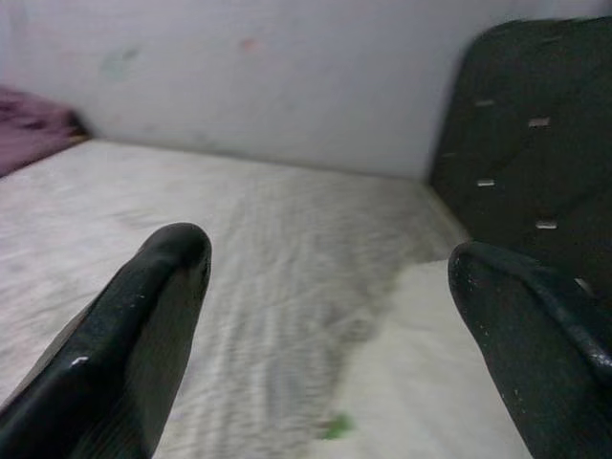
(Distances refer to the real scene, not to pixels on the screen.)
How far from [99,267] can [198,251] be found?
0.770 metres

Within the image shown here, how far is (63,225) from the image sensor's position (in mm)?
872

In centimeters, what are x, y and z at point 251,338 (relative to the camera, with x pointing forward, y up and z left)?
(64.3, -18.4, 9.6)

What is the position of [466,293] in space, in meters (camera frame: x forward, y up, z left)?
(0.095, -0.016, -0.038)

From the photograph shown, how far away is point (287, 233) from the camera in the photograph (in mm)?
971

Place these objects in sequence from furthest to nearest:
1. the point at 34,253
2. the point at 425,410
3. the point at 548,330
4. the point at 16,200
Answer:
the point at 16,200 → the point at 34,253 → the point at 425,410 → the point at 548,330

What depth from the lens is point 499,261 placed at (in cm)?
8.2

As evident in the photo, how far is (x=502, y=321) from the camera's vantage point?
80 mm

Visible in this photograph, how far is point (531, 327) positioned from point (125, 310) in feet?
0.235

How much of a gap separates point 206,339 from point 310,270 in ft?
0.951

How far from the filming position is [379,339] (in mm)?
515

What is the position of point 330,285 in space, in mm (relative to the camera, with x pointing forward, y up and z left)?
(809, -120, -44)

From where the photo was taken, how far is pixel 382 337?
0.519 meters

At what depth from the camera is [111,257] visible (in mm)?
786

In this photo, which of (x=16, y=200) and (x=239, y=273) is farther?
(x=16, y=200)

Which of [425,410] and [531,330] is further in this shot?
[425,410]

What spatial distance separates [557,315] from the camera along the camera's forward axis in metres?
0.065

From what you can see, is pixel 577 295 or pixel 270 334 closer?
pixel 577 295

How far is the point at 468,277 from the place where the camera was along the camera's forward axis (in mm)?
93

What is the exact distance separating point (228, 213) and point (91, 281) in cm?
38.5

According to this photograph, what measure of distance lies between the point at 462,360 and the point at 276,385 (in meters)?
0.268

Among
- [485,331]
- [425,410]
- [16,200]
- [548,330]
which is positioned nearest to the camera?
[548,330]

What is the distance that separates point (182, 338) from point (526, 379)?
0.070m
